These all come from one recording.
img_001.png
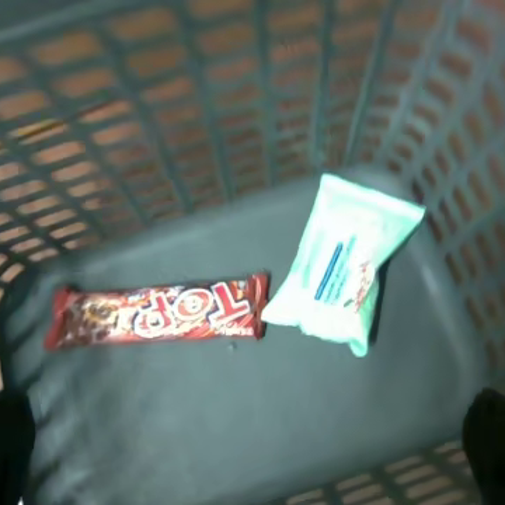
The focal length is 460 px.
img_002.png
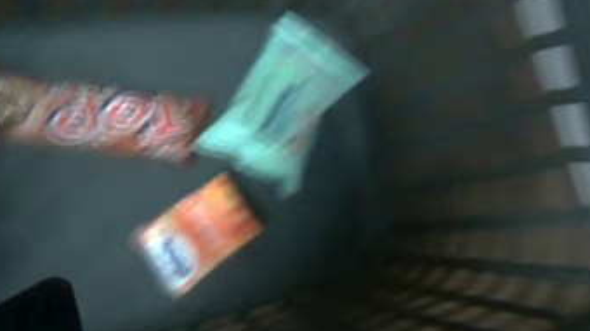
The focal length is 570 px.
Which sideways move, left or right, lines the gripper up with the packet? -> left
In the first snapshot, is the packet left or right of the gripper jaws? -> right
